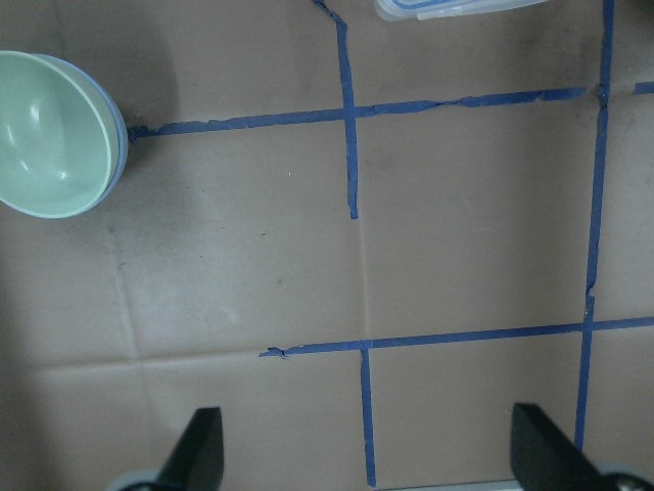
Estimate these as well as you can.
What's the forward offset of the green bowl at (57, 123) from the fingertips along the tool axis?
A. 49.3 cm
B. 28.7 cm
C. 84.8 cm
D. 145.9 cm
B
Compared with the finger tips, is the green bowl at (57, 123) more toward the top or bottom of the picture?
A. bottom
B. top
B
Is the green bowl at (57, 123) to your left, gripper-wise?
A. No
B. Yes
B
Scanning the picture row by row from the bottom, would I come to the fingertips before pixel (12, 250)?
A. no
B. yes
B
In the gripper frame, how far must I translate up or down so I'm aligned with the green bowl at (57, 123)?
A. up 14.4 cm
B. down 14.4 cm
A
